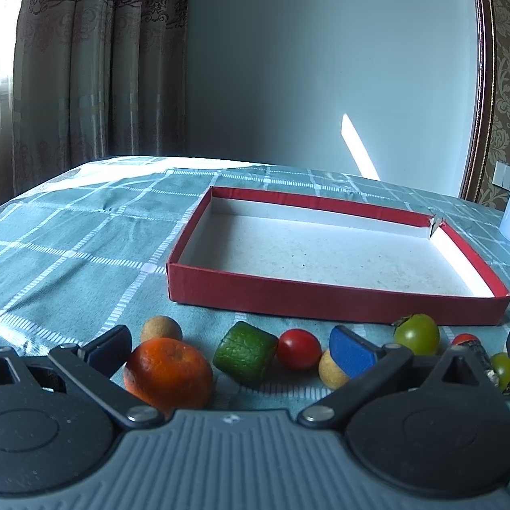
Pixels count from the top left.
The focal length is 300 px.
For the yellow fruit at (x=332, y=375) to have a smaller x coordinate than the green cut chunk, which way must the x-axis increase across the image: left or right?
left
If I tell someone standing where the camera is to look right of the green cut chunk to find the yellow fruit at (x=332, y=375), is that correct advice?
yes
